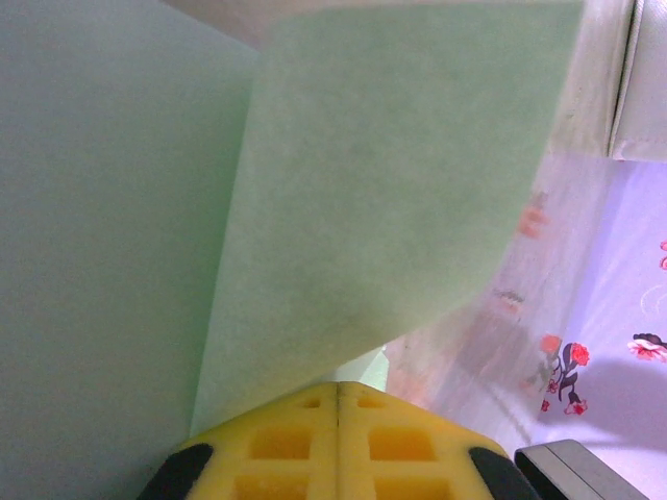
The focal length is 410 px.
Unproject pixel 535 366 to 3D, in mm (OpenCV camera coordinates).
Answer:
(193, 111, 388)

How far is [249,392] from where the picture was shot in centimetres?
7.3

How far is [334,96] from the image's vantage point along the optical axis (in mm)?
67

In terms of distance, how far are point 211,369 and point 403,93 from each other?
0.058 metres

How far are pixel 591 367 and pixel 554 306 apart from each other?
267mm

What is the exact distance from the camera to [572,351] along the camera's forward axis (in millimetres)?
594

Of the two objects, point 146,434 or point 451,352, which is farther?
point 451,352

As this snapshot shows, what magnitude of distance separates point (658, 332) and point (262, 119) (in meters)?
0.660

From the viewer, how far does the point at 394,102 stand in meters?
0.073

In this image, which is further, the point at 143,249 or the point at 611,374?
the point at 611,374

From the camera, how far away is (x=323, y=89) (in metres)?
0.066

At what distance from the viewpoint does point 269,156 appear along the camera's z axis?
0.212ft

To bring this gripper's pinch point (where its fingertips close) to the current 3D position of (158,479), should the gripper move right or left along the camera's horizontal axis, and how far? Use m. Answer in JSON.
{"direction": "left", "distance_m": 0.025}

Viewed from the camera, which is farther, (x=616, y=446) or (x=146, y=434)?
(x=616, y=446)

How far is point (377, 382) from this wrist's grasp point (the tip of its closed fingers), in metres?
0.025

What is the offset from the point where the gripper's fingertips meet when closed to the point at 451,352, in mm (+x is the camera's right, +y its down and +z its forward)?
(47, 13, 73)

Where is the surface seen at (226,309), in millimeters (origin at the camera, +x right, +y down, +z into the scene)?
(-17, 10, 66)

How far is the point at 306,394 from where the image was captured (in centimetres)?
8.3

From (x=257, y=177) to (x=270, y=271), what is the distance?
0.016m

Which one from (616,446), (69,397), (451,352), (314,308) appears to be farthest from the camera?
(616,446)

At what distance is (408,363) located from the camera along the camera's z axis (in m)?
0.134

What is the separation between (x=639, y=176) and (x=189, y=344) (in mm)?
669

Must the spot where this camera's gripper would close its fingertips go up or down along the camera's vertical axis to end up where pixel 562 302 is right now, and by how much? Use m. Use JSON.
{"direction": "down", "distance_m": 0.027}

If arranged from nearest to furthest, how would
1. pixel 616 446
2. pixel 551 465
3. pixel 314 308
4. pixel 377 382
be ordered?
pixel 314 308 < pixel 377 382 < pixel 551 465 < pixel 616 446

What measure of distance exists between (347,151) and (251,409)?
0.050m

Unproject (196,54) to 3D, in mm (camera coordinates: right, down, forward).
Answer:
(-17, -25, 52)

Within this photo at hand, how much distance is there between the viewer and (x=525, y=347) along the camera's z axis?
0.315 m
